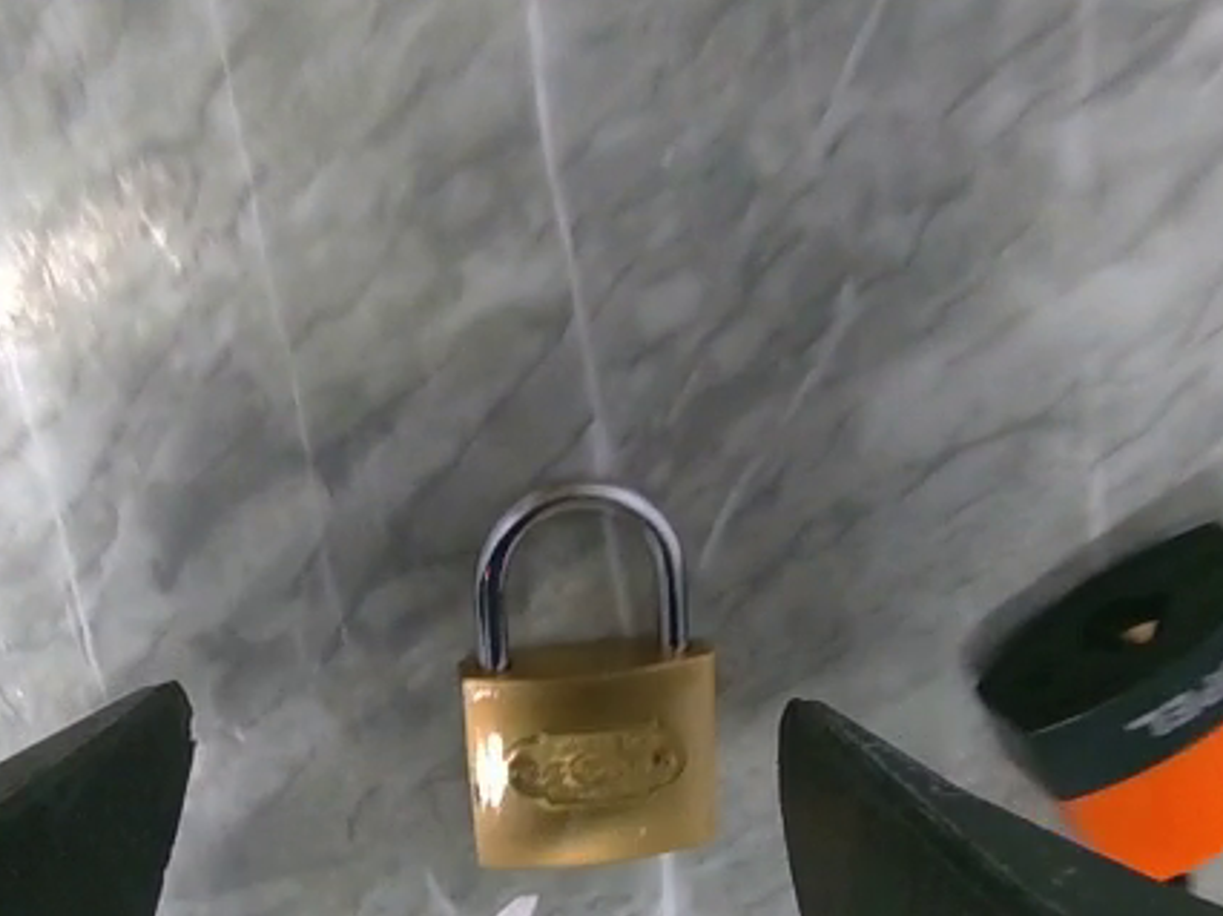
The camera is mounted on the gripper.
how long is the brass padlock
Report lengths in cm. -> 5.6
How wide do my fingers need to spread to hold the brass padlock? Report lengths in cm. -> 3.6
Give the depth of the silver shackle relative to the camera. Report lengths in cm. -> 16.1
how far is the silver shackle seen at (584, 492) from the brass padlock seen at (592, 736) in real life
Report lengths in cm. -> 3.5
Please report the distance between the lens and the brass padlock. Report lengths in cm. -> 16.2
